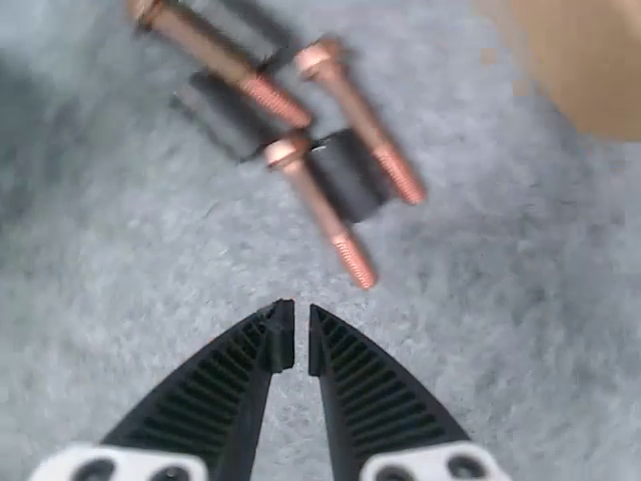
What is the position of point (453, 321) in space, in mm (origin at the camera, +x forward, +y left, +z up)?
(213, -58, -38)

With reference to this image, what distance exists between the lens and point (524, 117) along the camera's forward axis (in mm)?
191

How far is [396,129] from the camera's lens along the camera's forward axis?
188 millimetres

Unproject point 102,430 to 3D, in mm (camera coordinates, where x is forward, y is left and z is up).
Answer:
(212, 107, -89)

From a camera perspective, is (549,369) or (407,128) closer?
(407,128)

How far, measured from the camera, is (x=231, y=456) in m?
0.081

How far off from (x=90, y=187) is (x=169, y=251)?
0.039 metres

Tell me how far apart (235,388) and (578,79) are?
15.2cm

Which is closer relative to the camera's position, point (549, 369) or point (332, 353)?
point (332, 353)

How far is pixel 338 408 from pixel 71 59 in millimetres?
163

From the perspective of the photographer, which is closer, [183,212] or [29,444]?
[183,212]

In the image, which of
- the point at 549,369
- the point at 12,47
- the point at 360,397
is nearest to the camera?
the point at 360,397

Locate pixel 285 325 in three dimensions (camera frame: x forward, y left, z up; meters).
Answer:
(0.115, 0.011, -0.021)

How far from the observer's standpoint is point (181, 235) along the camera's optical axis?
7.54 inches

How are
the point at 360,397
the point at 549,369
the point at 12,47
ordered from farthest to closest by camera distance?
the point at 549,369, the point at 12,47, the point at 360,397

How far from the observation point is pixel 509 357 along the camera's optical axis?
22.0 centimetres

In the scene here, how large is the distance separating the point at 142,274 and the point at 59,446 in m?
0.097

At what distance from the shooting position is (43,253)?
188 millimetres

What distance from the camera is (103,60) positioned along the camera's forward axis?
172mm

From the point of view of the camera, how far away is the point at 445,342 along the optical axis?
0.707ft

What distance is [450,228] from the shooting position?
0.659 feet

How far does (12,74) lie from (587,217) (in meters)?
0.245

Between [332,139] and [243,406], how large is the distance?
0.356ft
